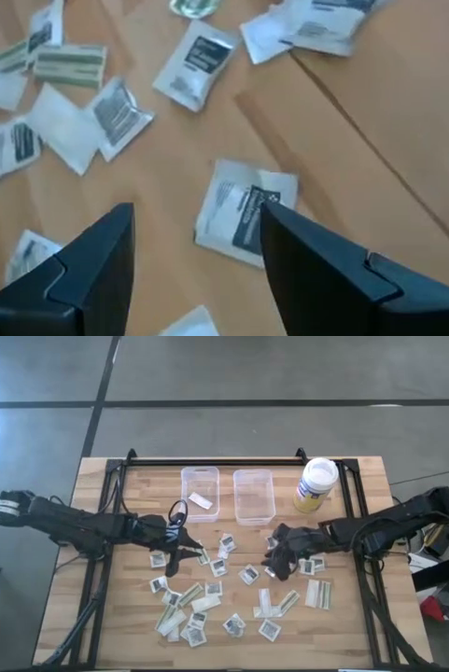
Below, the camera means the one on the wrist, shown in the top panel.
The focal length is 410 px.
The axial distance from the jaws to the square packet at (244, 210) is 115 millimeters.
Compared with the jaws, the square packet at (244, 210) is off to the right.
